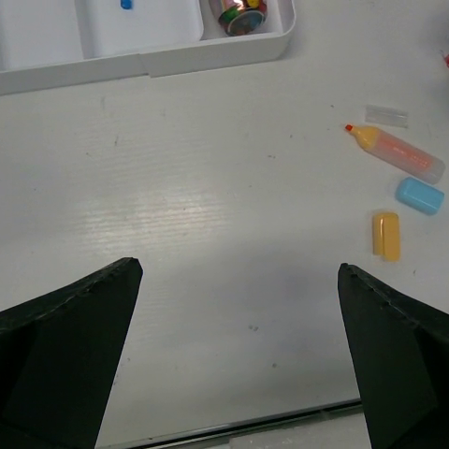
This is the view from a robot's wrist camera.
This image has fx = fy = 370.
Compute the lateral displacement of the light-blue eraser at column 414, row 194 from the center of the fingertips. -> 15.6cm to the right.
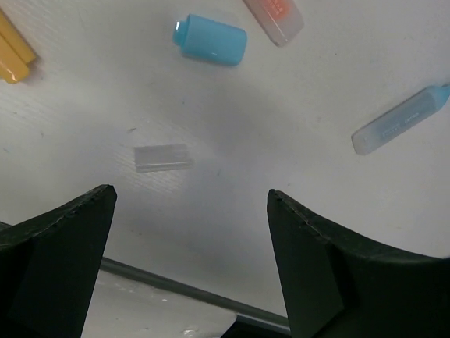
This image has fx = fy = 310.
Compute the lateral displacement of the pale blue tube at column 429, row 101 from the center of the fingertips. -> 20.1cm to the right.
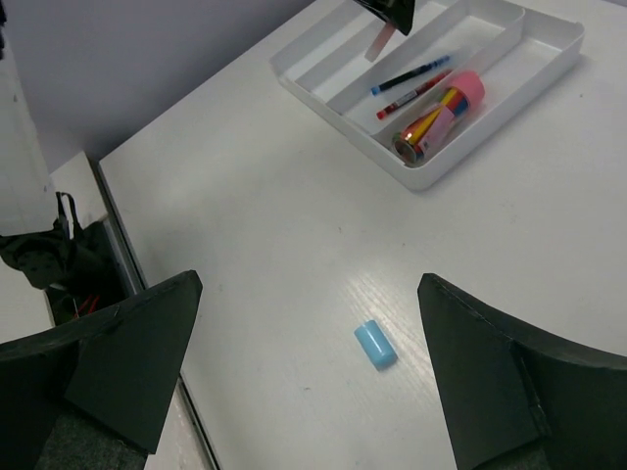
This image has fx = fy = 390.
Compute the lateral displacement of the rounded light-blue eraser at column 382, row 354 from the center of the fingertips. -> 6.1cm to the right.
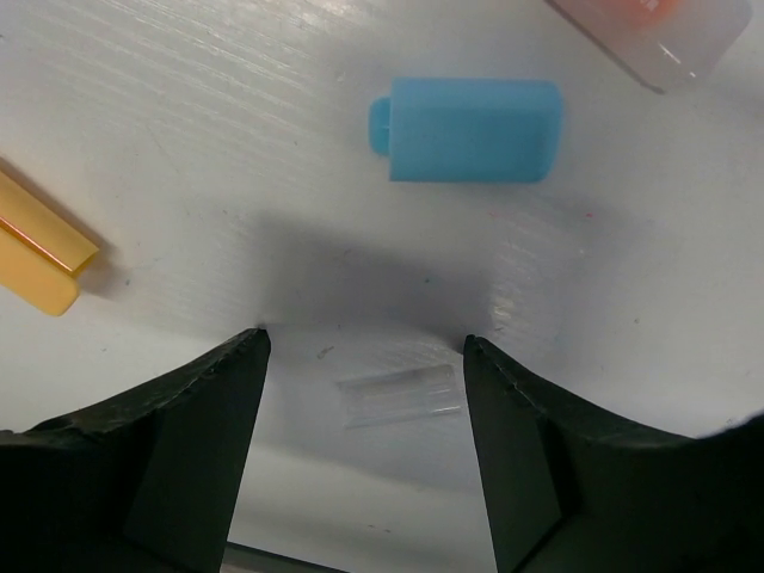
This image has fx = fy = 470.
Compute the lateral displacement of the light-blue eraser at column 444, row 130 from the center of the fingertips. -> 2.0cm to the right.
